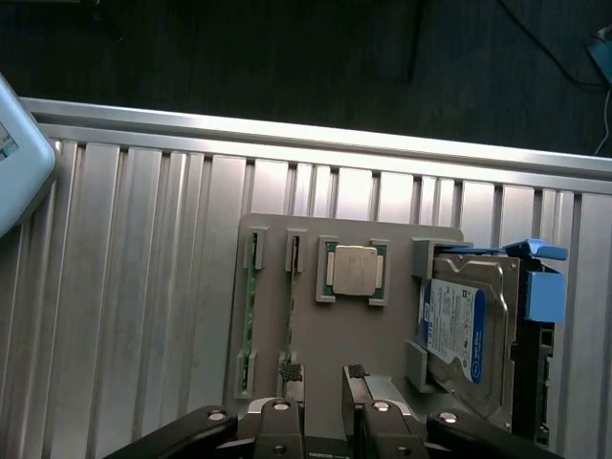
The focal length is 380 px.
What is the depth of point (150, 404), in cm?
34.1
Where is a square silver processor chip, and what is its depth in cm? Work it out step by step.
Position in the image: (356, 263)
Edge pixels: (353, 294), (356, 245)
Apparent size = √((356 − 353)² + (294 − 245)²) = 49 px
Actual size ≈ 4.3 cm
Depth = focal length × actual size ÷ apparent size = 380 × 4.3 ÷ 49 = 33.3 cm
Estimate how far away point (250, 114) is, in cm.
121.2
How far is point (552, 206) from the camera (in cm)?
36.4
